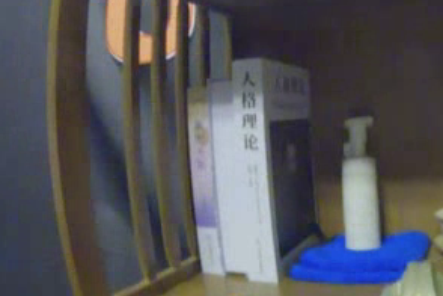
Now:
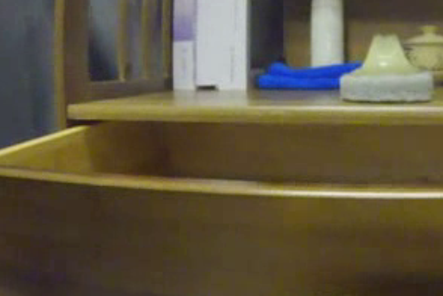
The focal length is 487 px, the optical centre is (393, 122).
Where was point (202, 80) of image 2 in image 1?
[231, 267]
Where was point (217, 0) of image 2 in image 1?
[237, 188]
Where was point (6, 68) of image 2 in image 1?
[38, 181]
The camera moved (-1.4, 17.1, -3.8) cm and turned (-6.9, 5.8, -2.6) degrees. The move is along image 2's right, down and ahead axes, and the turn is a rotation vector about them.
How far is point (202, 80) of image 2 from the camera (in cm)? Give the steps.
Same point in image 1: (231, 267)
Lens distortion: too large to triangulate
Depth by eye ~ 53.3 cm
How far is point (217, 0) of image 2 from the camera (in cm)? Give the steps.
Same point in image 1: (237, 188)
Lens distortion: too large to triangulate
Depth by eye ~ 51.7 cm
